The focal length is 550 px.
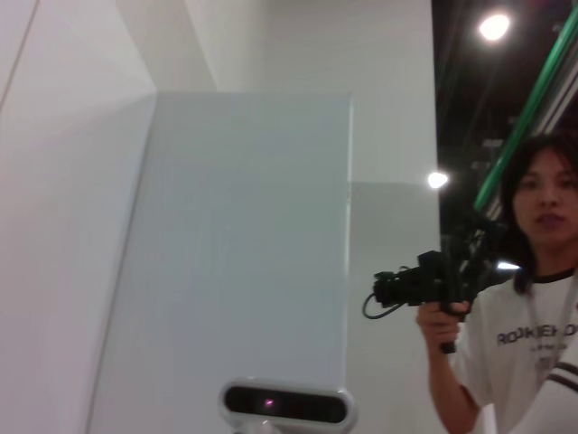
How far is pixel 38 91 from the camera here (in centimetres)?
70.4

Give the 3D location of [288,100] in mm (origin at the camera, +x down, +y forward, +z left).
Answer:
(-226, 1047, -10)

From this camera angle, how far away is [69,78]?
776mm

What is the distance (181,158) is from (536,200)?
2.262 feet

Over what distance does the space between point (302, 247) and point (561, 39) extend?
252.6cm

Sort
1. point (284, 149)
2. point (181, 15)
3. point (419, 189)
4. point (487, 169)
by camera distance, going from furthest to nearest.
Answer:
point (487, 169) > point (419, 189) > point (181, 15) > point (284, 149)

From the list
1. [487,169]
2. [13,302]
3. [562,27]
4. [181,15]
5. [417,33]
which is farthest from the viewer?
[487,169]

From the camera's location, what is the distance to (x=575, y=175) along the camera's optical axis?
1047 millimetres

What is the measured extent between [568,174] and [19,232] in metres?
0.948

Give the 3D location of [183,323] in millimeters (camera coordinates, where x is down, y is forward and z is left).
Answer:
(167, 889, 160)

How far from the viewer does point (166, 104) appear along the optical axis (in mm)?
1076

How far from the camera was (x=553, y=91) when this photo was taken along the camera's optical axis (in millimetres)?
3010

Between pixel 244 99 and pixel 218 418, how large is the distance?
0.578m

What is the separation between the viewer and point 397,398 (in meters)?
1.670

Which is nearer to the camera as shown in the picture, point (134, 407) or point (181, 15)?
point (134, 407)

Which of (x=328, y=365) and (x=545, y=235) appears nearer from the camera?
(x=328, y=365)

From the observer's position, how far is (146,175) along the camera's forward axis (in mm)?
1015

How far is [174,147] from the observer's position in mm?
1031

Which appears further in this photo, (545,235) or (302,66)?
(302,66)

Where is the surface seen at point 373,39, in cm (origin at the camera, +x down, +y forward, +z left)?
(-76.4, 234.4, -38.2)

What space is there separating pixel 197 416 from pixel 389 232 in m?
1.237

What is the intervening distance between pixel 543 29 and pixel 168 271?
10.531 feet

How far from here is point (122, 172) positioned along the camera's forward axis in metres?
0.949
